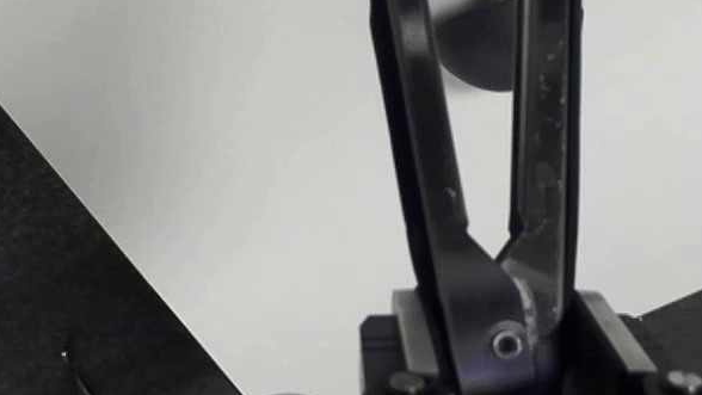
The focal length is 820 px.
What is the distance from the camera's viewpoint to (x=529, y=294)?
6.14 inches

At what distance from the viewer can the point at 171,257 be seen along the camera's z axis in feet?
1.958

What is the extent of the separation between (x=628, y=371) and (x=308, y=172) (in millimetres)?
452

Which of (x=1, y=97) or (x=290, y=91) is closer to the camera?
(x=1, y=97)

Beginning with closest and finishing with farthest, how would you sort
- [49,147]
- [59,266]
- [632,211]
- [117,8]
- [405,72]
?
[405,72]
[117,8]
[49,147]
[632,211]
[59,266]

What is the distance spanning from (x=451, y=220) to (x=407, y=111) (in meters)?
0.022

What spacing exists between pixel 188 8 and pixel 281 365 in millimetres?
348

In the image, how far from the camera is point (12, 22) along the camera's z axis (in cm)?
45.5

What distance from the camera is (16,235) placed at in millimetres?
1479

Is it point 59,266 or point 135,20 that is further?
point 59,266

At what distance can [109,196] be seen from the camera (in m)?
0.547

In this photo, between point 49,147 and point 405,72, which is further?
point 49,147

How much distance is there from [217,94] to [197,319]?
0.208 meters

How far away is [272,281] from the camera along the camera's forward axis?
64.1 cm

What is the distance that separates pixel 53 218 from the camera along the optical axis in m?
1.477

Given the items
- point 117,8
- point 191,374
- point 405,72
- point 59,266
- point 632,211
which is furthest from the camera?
point 191,374

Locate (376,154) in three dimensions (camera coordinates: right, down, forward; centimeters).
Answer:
(1.8, -3.0, 58.4)

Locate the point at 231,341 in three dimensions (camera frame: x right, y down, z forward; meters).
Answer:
(-0.100, 0.121, 0.675)

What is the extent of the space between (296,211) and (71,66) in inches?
7.58

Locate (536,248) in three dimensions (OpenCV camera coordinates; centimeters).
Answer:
(3.5, 1.0, 15.6)

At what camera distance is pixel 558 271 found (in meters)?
0.156

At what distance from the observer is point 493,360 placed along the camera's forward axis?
0.155 m

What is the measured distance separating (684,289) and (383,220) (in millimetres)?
351
